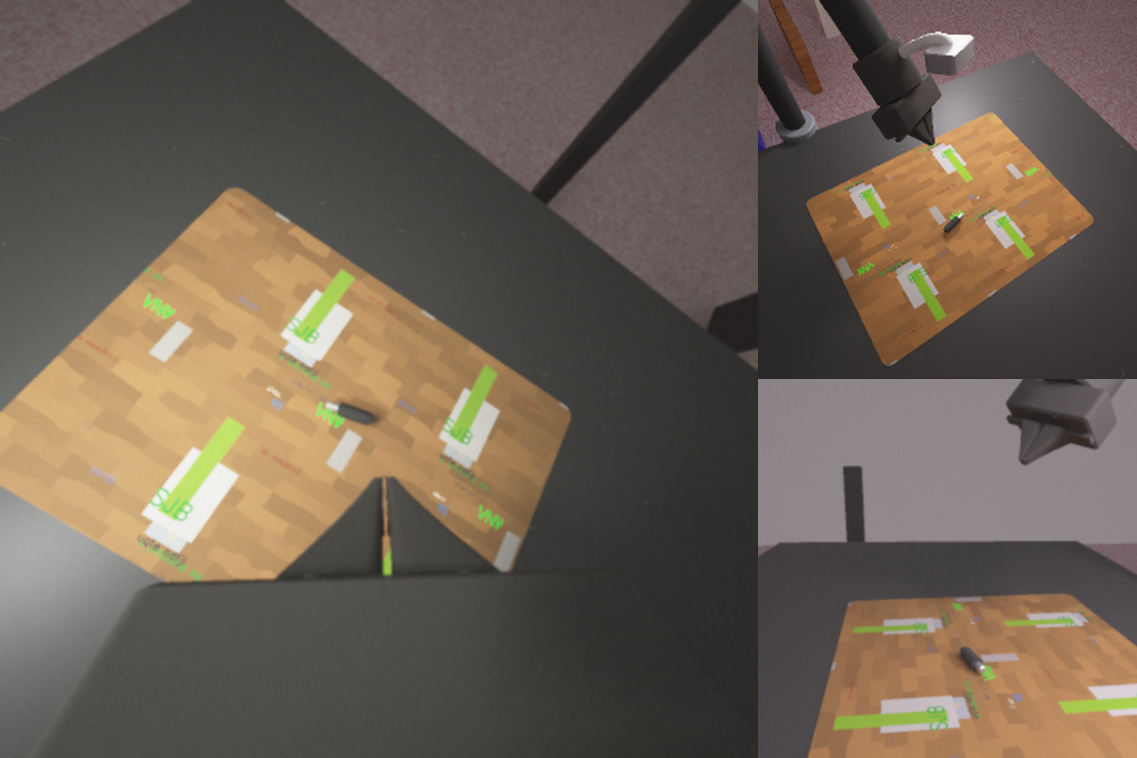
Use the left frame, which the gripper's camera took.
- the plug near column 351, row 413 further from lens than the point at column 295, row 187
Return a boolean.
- False
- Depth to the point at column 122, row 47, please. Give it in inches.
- 15.4 in.
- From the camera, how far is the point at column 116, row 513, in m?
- 0.287 m.
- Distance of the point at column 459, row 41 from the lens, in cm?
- 171.3 cm.
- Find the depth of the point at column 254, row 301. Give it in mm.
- 355 mm.
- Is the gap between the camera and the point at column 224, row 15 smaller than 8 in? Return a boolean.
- False
